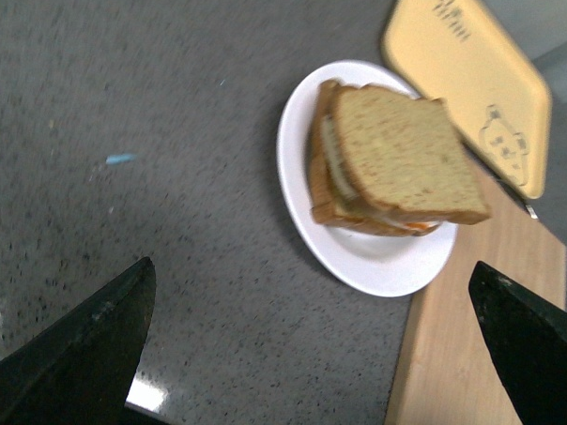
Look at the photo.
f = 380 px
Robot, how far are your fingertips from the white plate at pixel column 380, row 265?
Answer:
8.3 inches
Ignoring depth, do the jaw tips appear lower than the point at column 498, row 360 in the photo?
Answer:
no
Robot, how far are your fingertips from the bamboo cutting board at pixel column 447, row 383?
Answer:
11.5 inches
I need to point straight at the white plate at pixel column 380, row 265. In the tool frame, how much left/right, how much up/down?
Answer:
right: 2.9 inches, down: 4.9 inches
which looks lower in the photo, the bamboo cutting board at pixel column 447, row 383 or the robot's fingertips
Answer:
the bamboo cutting board at pixel column 447, row 383
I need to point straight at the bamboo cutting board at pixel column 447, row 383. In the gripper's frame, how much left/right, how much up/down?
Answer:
right: 5.5 inches, down: 8.9 inches
